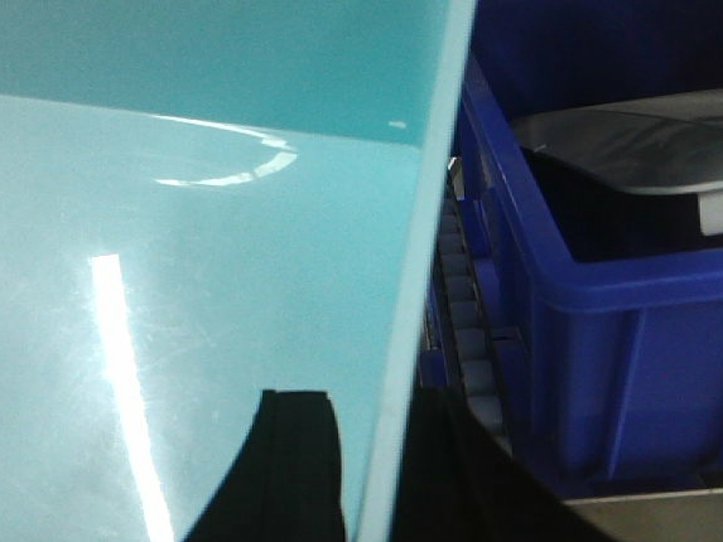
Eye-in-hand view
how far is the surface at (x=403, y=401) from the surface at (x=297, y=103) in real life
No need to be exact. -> About 135 millimetres, straight-line.
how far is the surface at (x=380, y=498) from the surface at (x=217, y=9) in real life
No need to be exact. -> About 166 millimetres, straight-line.
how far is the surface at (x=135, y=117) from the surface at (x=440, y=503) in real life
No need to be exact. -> About 180 millimetres, straight-line.
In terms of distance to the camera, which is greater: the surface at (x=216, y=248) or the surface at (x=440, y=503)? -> My answer is the surface at (x=216, y=248).
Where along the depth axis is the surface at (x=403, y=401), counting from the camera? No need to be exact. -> I'd estimate 97 millimetres.
